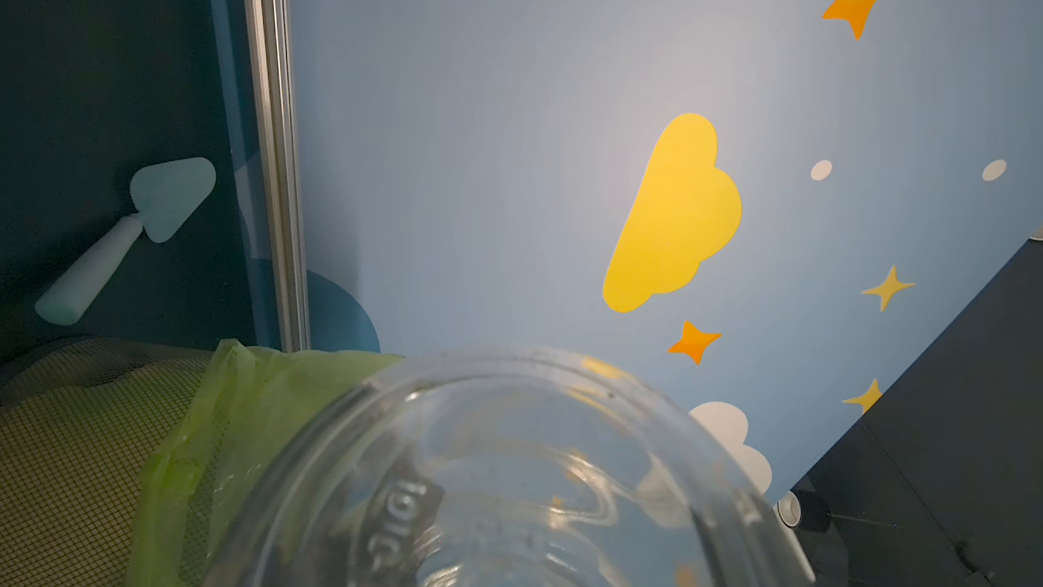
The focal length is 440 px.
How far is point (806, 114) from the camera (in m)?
0.442
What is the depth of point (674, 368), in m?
0.644
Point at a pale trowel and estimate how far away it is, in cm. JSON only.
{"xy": [130, 233], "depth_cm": 37.7}
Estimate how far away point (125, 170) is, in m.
0.370
